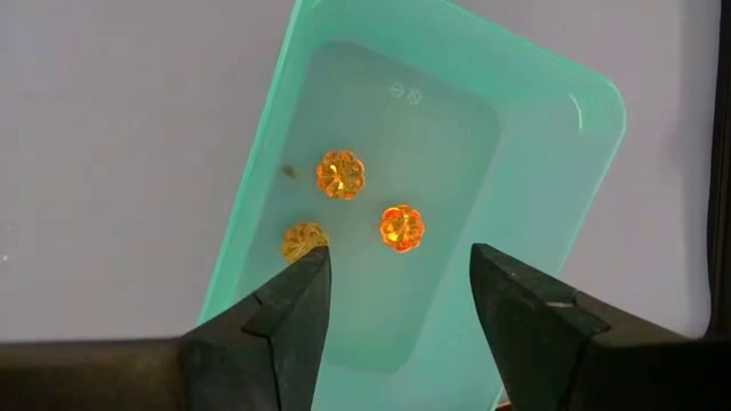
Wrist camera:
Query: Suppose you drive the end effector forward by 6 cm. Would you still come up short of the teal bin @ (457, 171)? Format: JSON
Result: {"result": true}
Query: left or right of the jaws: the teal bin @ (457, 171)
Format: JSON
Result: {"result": "right"}
